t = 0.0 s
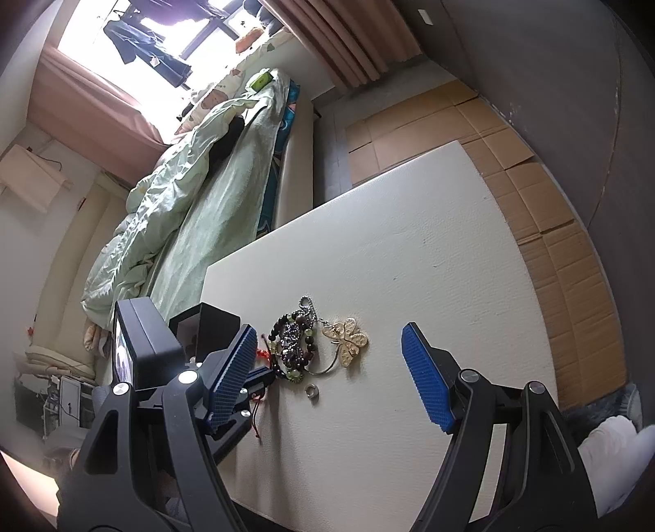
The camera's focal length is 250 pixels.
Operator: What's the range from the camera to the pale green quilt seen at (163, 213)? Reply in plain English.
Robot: The pale green quilt seen at (163, 213) sits 0.68 m from the camera.
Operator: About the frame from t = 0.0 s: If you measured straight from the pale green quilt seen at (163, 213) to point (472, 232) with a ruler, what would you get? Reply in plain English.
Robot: The Euclidean distance from the pale green quilt seen at (163, 213) to point (472, 232) measures 0.84 m.
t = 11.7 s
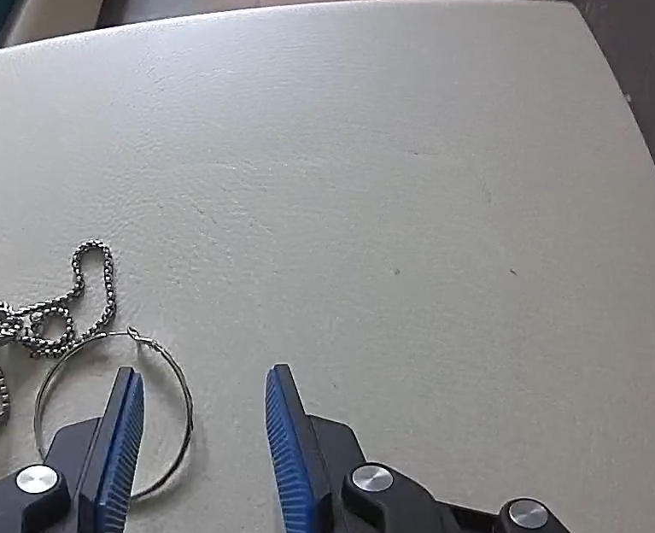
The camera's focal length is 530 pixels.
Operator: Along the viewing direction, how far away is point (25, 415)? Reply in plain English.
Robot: Relative to the camera, point (25, 415) sits at a depth of 0.13 m.
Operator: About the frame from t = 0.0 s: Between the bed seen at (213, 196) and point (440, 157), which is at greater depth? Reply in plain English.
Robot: For the bed seen at (213, 196) versus point (440, 157), the deeper object is the bed seen at (213, 196).
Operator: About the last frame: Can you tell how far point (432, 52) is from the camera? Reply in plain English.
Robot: Point (432, 52) has a depth from the camera of 0.19 m.
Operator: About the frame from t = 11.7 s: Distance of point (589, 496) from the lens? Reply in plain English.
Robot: The range from the camera to point (589, 496) is 0.12 m.
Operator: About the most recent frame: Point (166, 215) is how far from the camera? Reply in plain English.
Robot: In camera coordinates, point (166, 215) has a depth of 0.17 m.
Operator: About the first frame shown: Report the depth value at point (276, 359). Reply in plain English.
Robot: The picture puts point (276, 359) at a depth of 0.24 m.
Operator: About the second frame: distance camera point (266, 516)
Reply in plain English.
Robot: Measured from the camera, point (266, 516) is 0.13 m away.
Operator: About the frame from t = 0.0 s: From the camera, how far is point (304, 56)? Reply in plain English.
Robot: Seen from the camera, point (304, 56) lies at a depth of 1.18 m.
